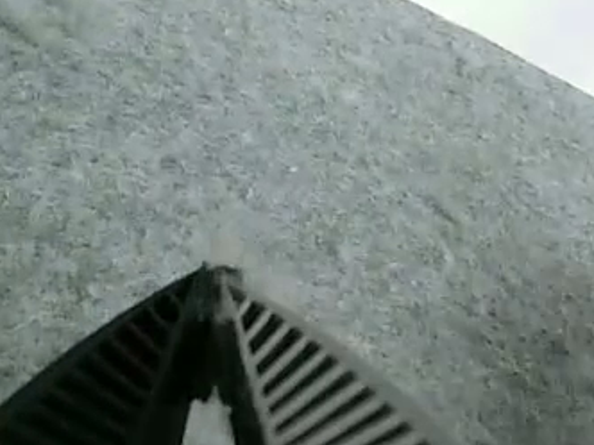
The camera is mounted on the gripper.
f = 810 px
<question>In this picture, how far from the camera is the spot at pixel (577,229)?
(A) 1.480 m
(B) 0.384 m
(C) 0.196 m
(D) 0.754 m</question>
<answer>B</answer>
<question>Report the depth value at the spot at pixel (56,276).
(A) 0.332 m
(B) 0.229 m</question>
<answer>B</answer>
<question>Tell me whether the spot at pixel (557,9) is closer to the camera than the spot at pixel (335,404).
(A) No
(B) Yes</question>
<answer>A</answer>
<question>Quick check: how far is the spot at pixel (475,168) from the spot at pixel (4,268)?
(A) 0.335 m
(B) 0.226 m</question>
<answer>B</answer>
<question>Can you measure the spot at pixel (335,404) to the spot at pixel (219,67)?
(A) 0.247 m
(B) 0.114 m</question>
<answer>A</answer>
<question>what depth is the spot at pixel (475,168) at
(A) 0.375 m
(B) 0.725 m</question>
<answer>A</answer>
